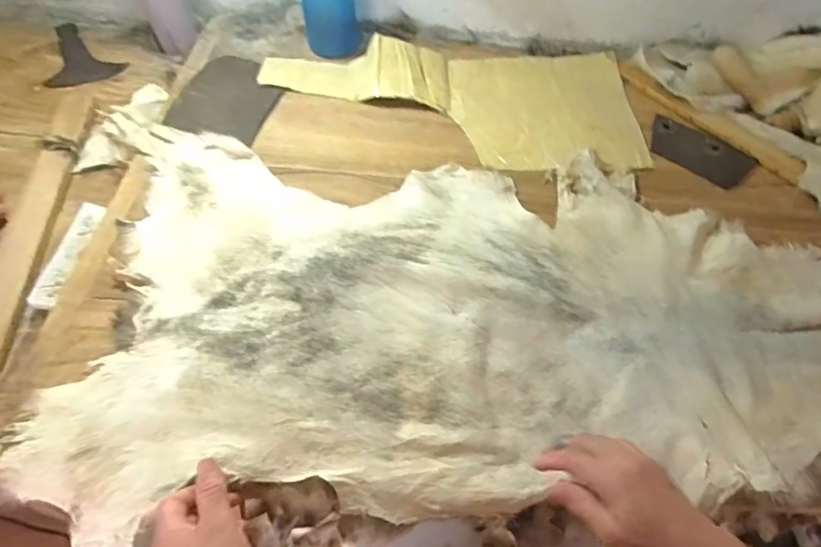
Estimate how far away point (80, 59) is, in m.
0.813
